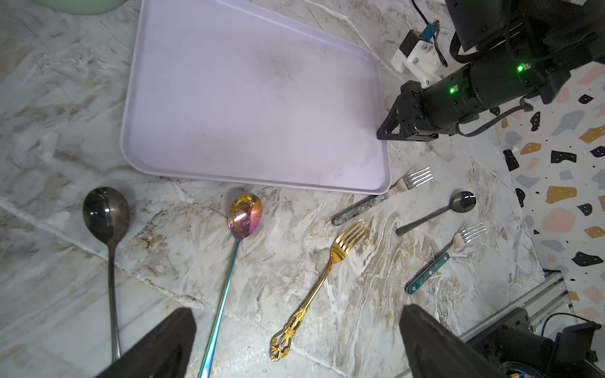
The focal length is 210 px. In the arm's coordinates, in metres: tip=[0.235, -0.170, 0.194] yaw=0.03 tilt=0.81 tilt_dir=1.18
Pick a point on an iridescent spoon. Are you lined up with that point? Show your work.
Iridescent spoon: pixel (245, 212)
Spot straight below the gripper: (241, 276)
Gap right in the picture ≈ -0.002 m
Gap up in the picture ≈ 0.068 m
Picture right, in the arm's axes = (cos(yaw), sin(yaw)) = (cos(0.03), sin(0.03)) = (1.000, 0.030)
Picture up, in the arm's axes = (-sin(yaw), cos(yaw)) = (-0.030, 1.000)
Move = gap right × picture right + gap up × picture up = -0.002 × (1.000, 0.030) + 0.068 × (-0.030, 1.000) = (-0.004, 0.068) m
Goal = tip + move = (0.235, -0.170) + (-0.004, 0.068) = (0.231, -0.102) m
Length of the move = √((-0.004)² + 0.068²) = 0.068 m
Lined up (within 0.02 m)? 0.068 ≥ 0.02, so no
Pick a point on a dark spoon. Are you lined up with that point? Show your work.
Dark spoon: pixel (105, 209)
Spot straight below the gripper: (241, 276)
Gap right in the picture ≈ -0.135 m
Gap up in the picture ≈ 0.064 m
Picture right, in the arm's axes = (cos(yaw), sin(yaw)) = (cos(0.03), sin(0.03)) = (1.000, 0.030)
Picture up, in the arm's axes = (-sin(yaw), cos(yaw)) = (-0.030, 1.000)
Move = gap right × picture right + gap up × picture up = -0.135 × (1.000, 0.030) + 0.064 × (-0.030, 1.000) = (-0.137, 0.060) m
Goal = tip + move = (0.235, -0.170) + (-0.137, 0.060) = (0.098, -0.110) m
Length of the move = √((-0.137)² + 0.060²) = 0.150 m
Lined up (within 0.02 m)? 0.150 ≥ 0.02, so no
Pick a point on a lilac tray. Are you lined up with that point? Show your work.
Lilac tray: pixel (255, 98)
Spot straight below the gripper: (241, 276)
Gap right in the picture ≈ 0.005 m
Gap up in the picture ≈ 0.229 m
Picture right, in the arm's axes = (cos(yaw), sin(yaw)) = (cos(0.03), sin(0.03)) = (1.000, 0.030)
Picture up, in the arm's axes = (-sin(yaw), cos(yaw)) = (-0.030, 1.000)
Move = gap right × picture right + gap up × picture up = 0.005 × (1.000, 0.030) + 0.229 × (-0.030, 1.000) = (-0.002, 0.229) m
Goal = tip + move = (0.235, -0.170) + (-0.002, 0.229) = (0.233, 0.059) m
Length of the move = √((-0.002)² + 0.229²) = 0.229 m
Lined up (within 0.02 m)? 0.229 ≥ 0.02, so no
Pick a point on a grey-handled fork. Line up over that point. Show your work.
Grey-handled fork: pixel (383, 196)
Spot straight below the gripper: (241, 276)
Gap right in the picture ≈ 0.229 m
Gap up in the picture ≈ 0.111 m
Picture right, in the arm's axes = (cos(yaw), sin(yaw)) = (cos(0.03), sin(0.03)) = (1.000, 0.030)
Picture up, in the arm's axes = (-sin(yaw), cos(yaw)) = (-0.030, 1.000)
Move = gap right × picture right + gap up × picture up = 0.229 × (1.000, 0.030) + 0.111 × (-0.030, 1.000) = (0.226, 0.118) m
Goal = tip + move = (0.235, -0.170) + (0.226, 0.118) = (0.461, -0.052) m
Length of the move = √(0.226² + 0.118²) = 0.255 m
Lined up before moving (within 0.02 m)? 0.255 ≥ 0.02, so no
